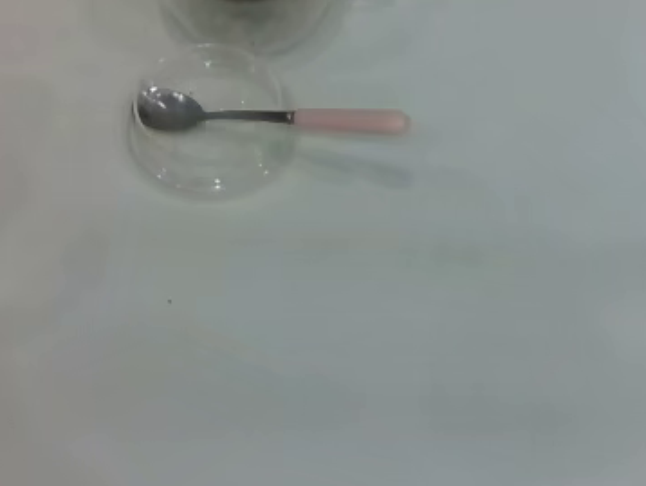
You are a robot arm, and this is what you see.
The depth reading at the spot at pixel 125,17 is 598 mm.
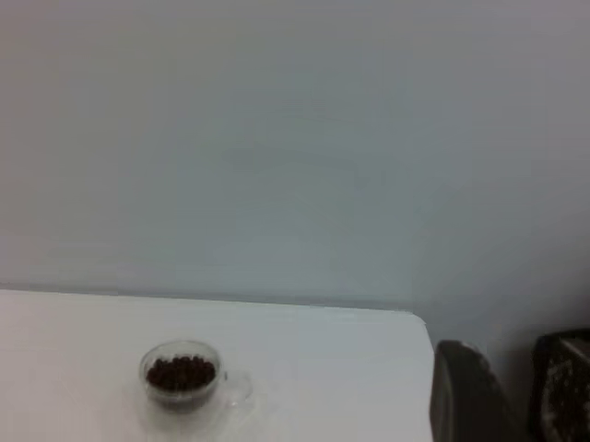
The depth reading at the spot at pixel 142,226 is 749 mm.
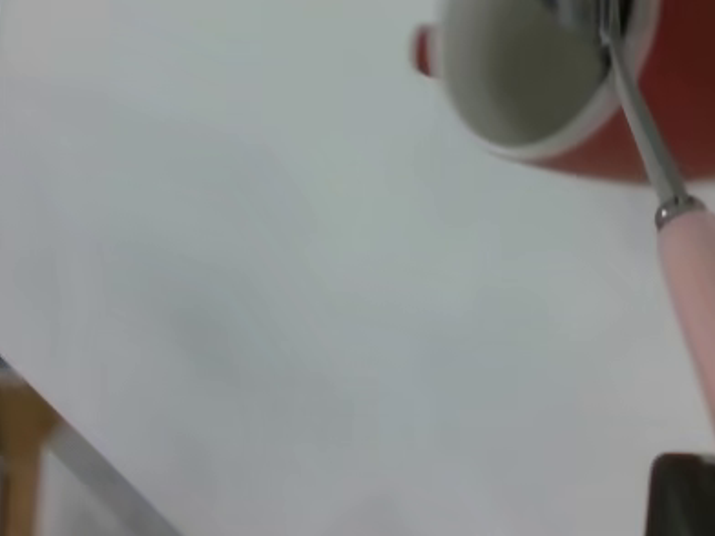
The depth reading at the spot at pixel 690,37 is 265 mm.
